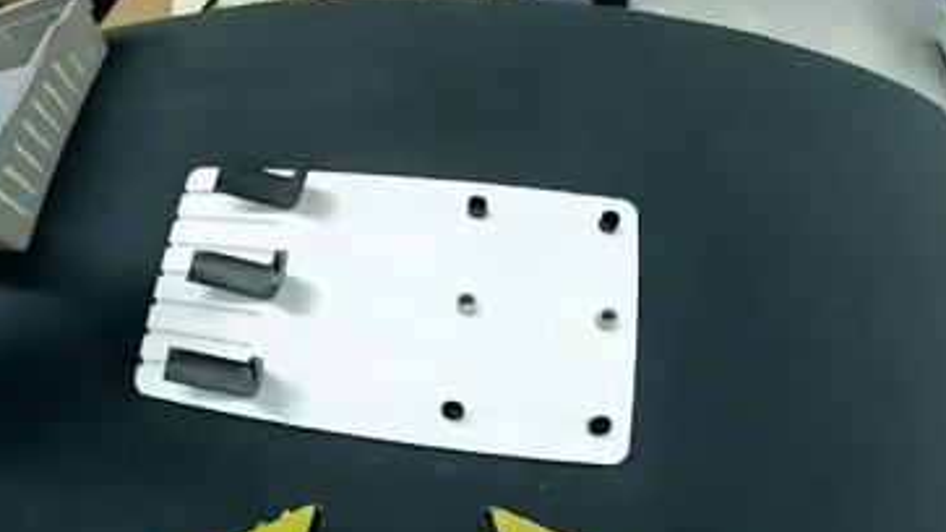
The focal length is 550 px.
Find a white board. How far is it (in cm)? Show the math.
Position in the image: (413, 303)
Opposite edges: (380, 438), (406, 178)
Size in pixels = sqrt((406 - 380)**2 + (438 - 178)**2) = 261 px
True size ~ 15.8 cm
Depth = focal length * true size / size in pixels = 550 * 15.8 / 261 = 33.3 cm
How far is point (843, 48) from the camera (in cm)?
122.0
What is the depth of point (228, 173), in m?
0.326
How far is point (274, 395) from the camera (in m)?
0.310
